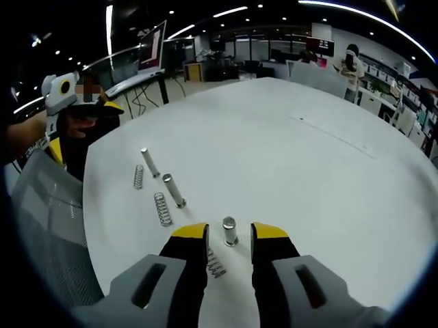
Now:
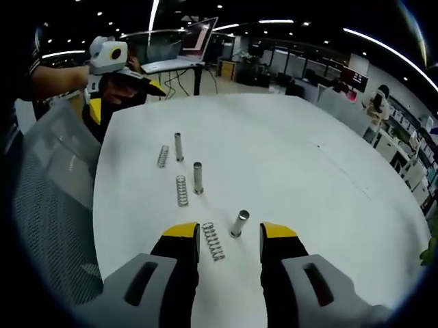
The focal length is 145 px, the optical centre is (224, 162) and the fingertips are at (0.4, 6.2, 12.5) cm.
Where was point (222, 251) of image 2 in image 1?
[220, 266]
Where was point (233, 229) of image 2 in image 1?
[227, 237]
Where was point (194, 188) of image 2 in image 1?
[176, 202]
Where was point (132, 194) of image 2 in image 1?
[117, 225]
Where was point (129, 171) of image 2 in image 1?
[110, 202]
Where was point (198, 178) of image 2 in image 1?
[174, 191]
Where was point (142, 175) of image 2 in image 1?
[123, 203]
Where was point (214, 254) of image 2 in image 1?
[213, 271]
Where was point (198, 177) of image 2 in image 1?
[174, 189]
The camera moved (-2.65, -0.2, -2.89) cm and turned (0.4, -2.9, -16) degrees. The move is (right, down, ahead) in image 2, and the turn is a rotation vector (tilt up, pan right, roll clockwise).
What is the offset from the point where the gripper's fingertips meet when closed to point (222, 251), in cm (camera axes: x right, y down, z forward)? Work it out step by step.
In image 1: (220, 266)
Lens distortion: too large to triangulate
Estimated depth ≈ 16.0 cm
Right of the camera ≈ -0.3 cm
Down from the camera ≈ 11.2 cm
Offset = (right, down, depth) − fingertips = (-0.3, 11.2, 16.0) − (0.4, 6.2, 12.5) = (-0.7, 5.0, 3.5) cm
Between the fingers? no
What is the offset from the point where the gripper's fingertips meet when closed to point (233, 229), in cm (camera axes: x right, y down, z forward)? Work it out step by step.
In image 1: (227, 237)
Lens distortion: too large to triangulate
Estimated depth ≈ 17.1 cm
Right of the camera ≈ 1.2 cm
Down from the camera ≈ 8.5 cm
Offset = (right, down, depth) − fingertips = (1.2, 8.5, 17.1) − (0.4, 6.2, 12.5) = (0.8, 2.3, 4.6) cm
Between the fingers? no
